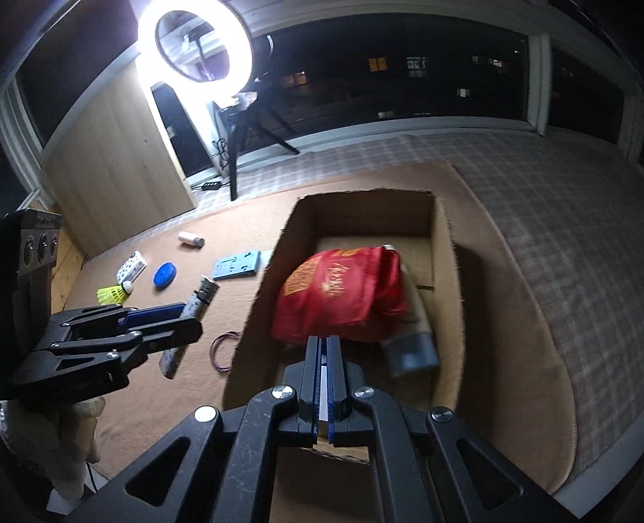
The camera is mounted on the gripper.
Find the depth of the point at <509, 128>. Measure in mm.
The depth is 438 mm.

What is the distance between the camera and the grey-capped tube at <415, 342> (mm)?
It's about 185 mm away.

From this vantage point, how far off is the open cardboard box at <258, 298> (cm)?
Roughly 21.8 cm.

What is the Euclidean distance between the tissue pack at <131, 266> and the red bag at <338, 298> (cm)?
They're about 45.4 cm apart.

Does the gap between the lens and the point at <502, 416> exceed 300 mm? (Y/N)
N

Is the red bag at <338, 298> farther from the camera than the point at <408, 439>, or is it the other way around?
The red bag at <338, 298> is deeper.

